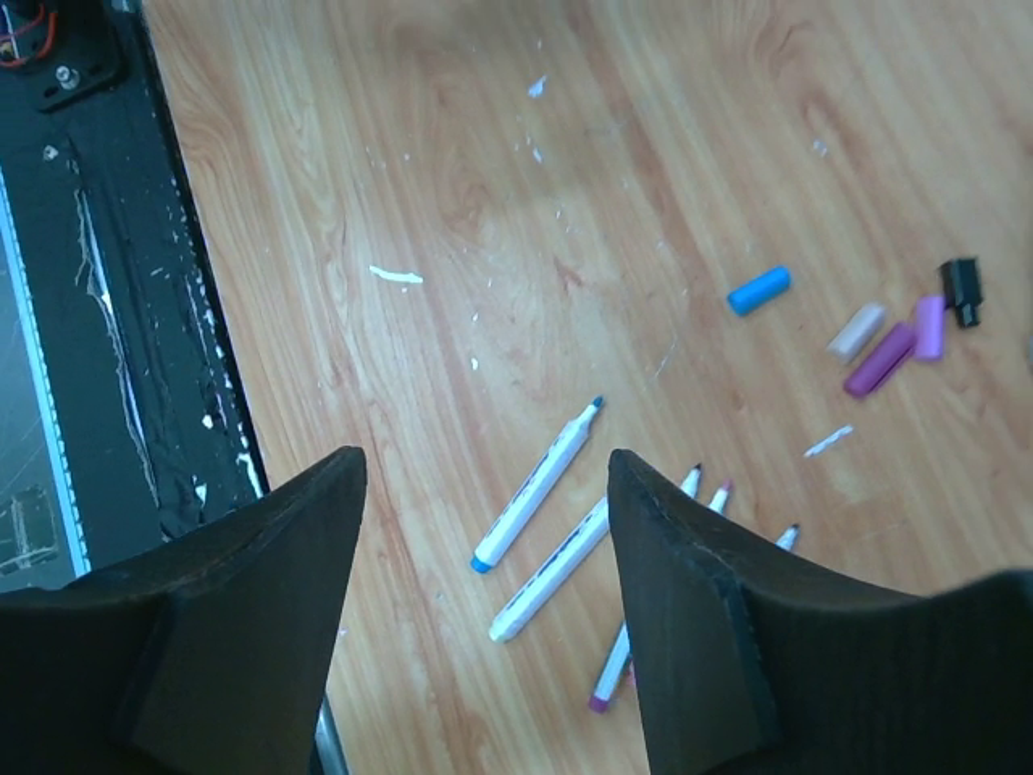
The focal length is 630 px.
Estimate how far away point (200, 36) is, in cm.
41.4
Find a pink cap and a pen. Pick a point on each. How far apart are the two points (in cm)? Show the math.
Pink cap: pixel (930, 307), depth ≈ 30.4 cm
Pen: pixel (572, 436), depth ≈ 32.6 cm
Difference in the image plane ≈ 18.5 cm
Depth difference = 32.6 - 30.4 = 2.2 cm
Distance = √(difference in the image plane² + depth difference²) = √(18.5² + 2.2²) = 18.6 cm
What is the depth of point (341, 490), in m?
0.130
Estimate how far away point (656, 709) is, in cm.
10.3
